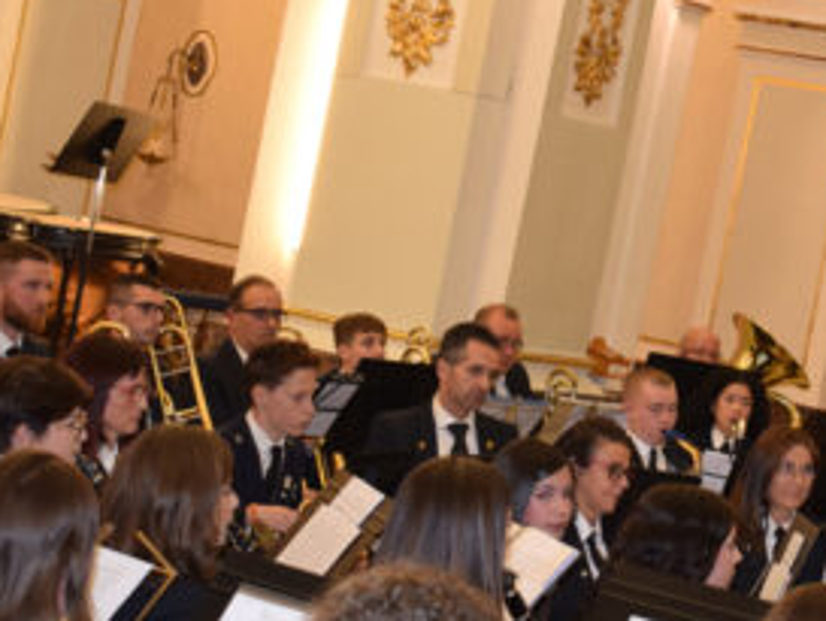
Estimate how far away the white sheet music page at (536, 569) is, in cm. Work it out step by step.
Endpoints: (574, 547), (522, 601)
Actual size ≈ 17.7 cm
Size in the image = sqrt((574 - 522)^2 + (601 - 547)^2) = 75 px
Focal length ≈ 2420 px
Distance from the camera = focal length * actual size / size in the image = 2420 * 17.7 / 75 = 571.1 cm
